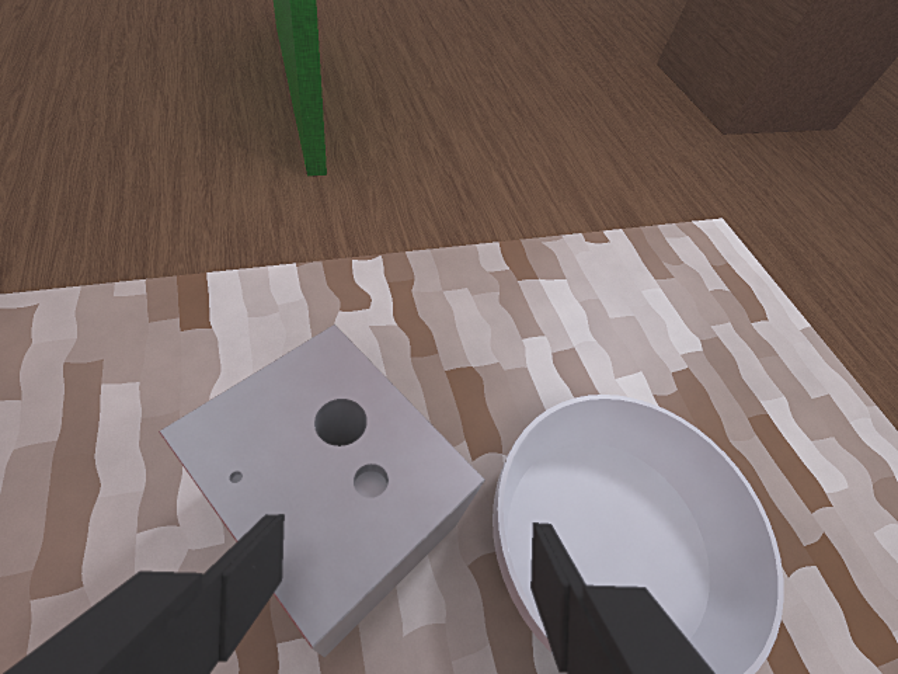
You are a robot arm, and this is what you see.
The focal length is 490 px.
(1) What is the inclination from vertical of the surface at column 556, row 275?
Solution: 90°
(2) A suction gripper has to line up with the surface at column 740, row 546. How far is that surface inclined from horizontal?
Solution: 73°
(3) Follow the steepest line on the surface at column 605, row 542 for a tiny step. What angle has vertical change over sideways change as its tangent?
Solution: 0°
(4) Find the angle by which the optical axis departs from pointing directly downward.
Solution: 36°
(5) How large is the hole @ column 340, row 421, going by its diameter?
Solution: 2 centimeters
